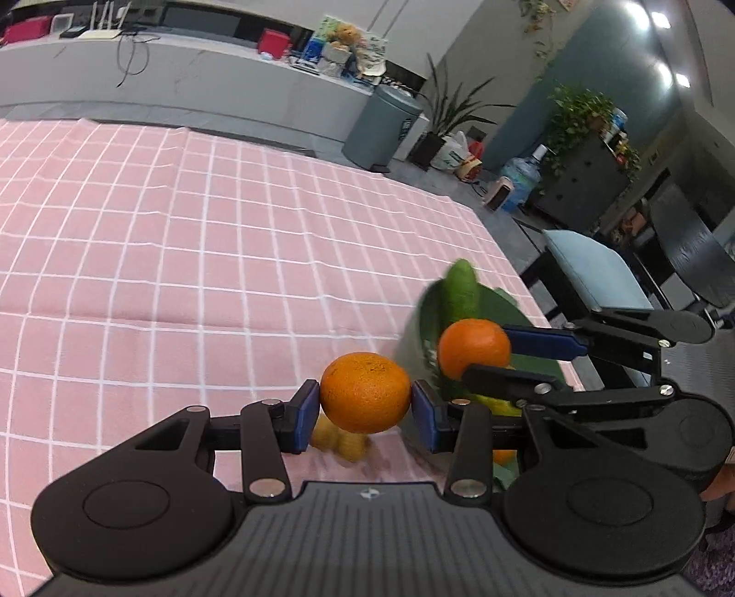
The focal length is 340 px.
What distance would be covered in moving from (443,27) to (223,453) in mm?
2099

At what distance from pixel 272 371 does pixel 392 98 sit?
4.704 ft

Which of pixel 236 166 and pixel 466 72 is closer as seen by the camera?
pixel 236 166

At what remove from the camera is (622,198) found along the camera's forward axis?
2.947m

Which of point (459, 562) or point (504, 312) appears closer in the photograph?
point (459, 562)

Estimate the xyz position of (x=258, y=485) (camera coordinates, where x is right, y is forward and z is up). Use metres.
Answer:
(-0.023, 0.061, -0.037)

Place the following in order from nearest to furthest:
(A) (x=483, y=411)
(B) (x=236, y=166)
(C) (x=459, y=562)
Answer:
(C) (x=459, y=562) → (A) (x=483, y=411) → (B) (x=236, y=166)

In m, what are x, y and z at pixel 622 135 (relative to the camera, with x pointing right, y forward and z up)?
(2.317, 2.203, 1.585)

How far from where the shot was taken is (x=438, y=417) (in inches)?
4.16

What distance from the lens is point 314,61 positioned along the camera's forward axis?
1380 millimetres

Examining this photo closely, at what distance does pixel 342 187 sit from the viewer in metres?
0.489

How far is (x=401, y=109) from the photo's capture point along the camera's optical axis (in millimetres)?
1329

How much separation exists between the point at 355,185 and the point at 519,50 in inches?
80.05

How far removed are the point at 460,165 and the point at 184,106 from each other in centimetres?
170.7

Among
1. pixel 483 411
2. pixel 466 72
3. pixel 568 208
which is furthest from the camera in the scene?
pixel 568 208

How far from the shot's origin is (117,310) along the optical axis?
0.213 meters

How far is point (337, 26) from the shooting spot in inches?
49.83

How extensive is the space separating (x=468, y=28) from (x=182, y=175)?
6.445 ft

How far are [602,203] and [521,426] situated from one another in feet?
11.518

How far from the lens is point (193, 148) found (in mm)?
384

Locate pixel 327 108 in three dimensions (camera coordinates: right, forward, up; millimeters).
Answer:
(-202, 1435, 954)

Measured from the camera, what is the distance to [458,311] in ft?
0.926

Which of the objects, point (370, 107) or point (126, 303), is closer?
point (126, 303)
